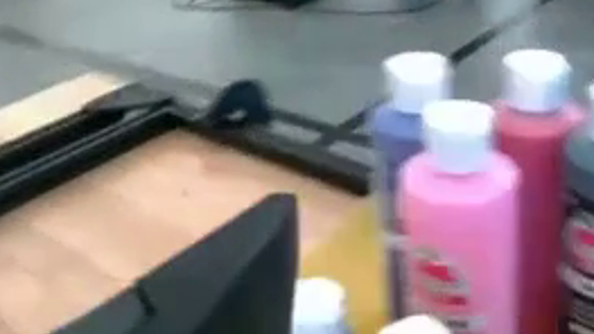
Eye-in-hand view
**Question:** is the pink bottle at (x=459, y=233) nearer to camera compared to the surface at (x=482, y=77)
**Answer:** Yes

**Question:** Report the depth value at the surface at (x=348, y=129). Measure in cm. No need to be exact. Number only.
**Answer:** 247

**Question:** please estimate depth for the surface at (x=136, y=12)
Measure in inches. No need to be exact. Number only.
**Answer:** 148

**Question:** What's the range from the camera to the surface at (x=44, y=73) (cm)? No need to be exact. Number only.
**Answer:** 318

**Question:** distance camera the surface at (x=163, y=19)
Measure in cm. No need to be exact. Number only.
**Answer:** 363

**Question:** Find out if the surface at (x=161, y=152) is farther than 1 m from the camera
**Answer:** No

